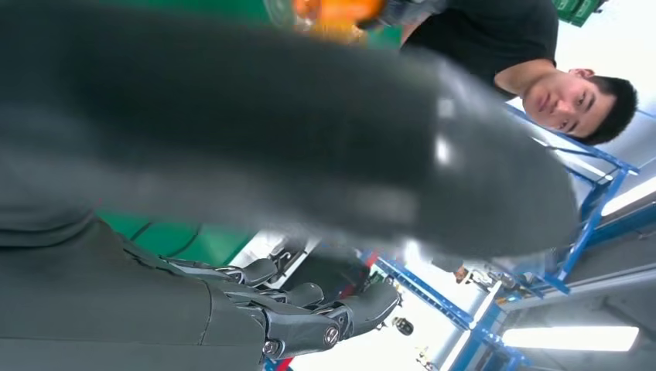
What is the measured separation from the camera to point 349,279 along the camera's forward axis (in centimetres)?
157.0
